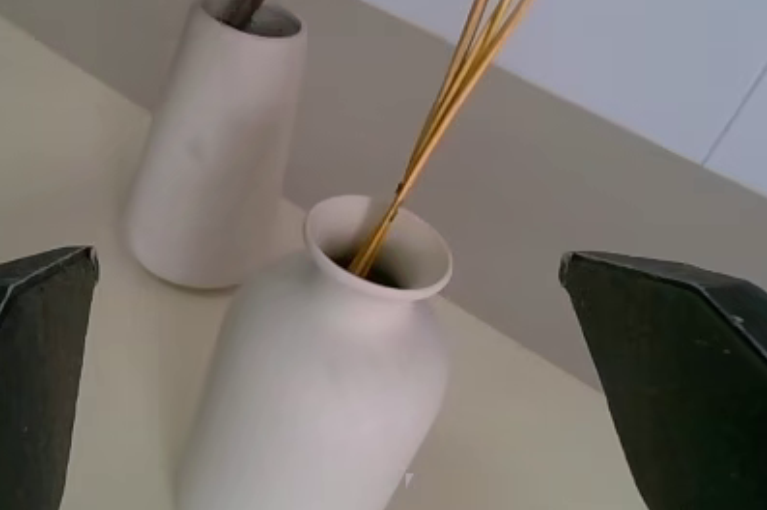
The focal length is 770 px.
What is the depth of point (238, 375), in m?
0.248
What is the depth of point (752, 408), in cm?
6.7
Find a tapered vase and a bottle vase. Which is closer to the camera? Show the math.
Tapered vase: at (215, 155), depth ≈ 35.9 cm
Bottle vase: at (313, 408), depth ≈ 23.3 cm
Depths: 23.3 < 35.9
Closer: bottle vase
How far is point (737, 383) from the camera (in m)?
0.069
